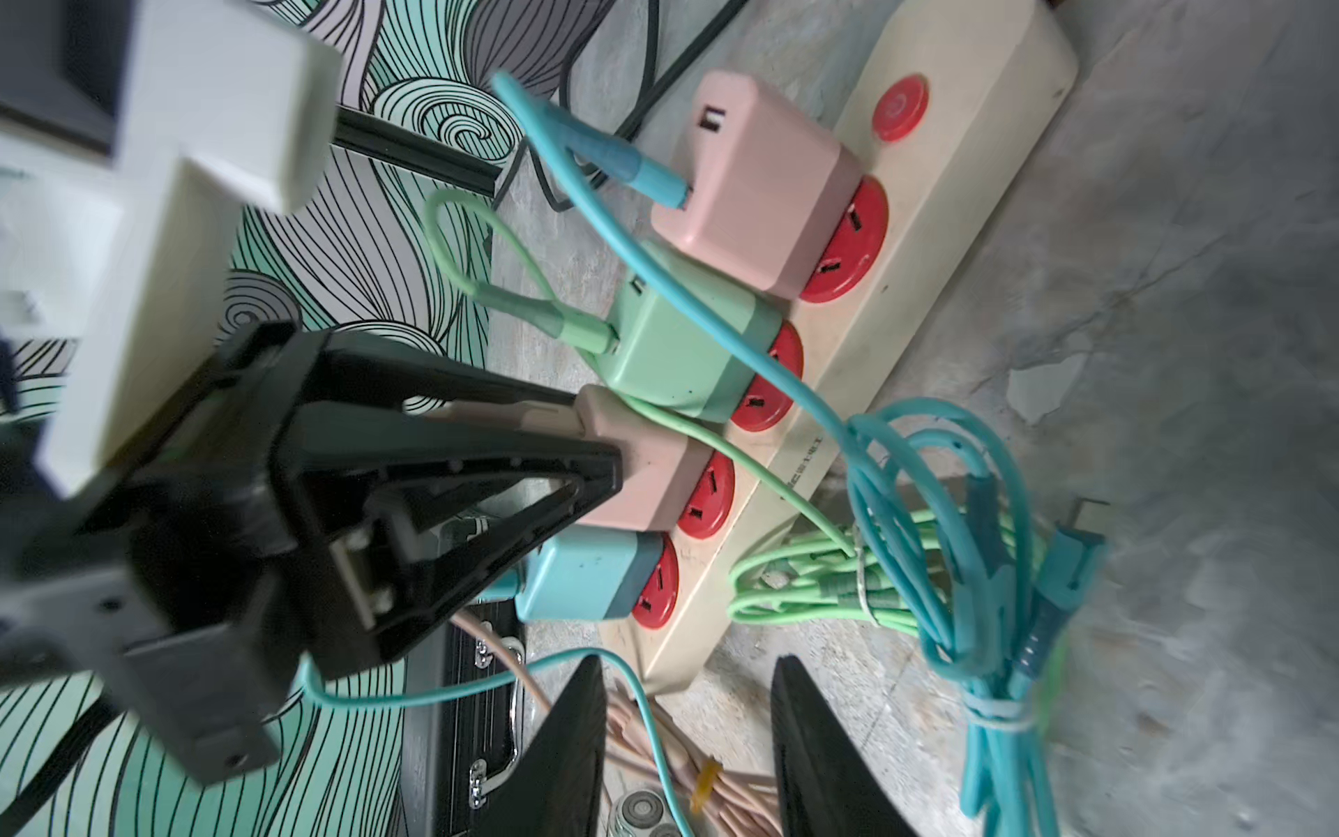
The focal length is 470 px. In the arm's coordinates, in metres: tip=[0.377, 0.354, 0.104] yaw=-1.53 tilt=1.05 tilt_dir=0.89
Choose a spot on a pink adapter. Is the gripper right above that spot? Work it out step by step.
Pink adapter: pixel (652, 470)
Going straight down, the gripper lands at: (894, 617)
Gap right in the image ≈ -0.058 m
Gap up in the image ≈ 0.042 m
Image right, in the arm's axes = (cos(yaw), sin(yaw)) = (cos(-1.53), sin(-1.53)) = (0.041, -0.999)
Image up, in the arm's axes = (-sin(yaw), cos(yaw)) = (0.999, 0.041)
Move = gap right × image right + gap up × image up = -0.058 × (0.041, -0.999) + 0.042 × (0.999, 0.041) = (0.040, 0.060) m
Goal = tip + move = (0.377, 0.354) + (0.040, 0.060) = (0.417, 0.414) m
Distance to move = √(0.040² + 0.060²) = 0.072 m
Lined up (within 0.02 m)? 0.072 ≥ 0.02, so no
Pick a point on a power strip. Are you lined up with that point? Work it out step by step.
Power strip: pixel (941, 166)
Going straight down, the gripper lands at: (894, 617)
Gap right in the image ≈ 0.033 m
Gap up in the image ≈ 0.113 m
Image right, in the arm's axes = (cos(yaw), sin(yaw)) = (cos(-1.53), sin(-1.53)) = (0.041, -0.999)
Image up, in the arm's axes = (-sin(yaw), cos(yaw)) = (0.999, 0.041)
Move = gap right × image right + gap up × image up = 0.033 × (0.041, -0.999) + 0.113 × (0.999, 0.041) = (0.114, -0.028) m
Goal = tip + move = (0.377, 0.354) + (0.114, -0.028) = (0.491, 0.326) m
Distance to move = √(0.114² + (-0.028)²) = 0.117 m
Lined up (within 0.02 m)? 0.117 ≥ 0.02, so no
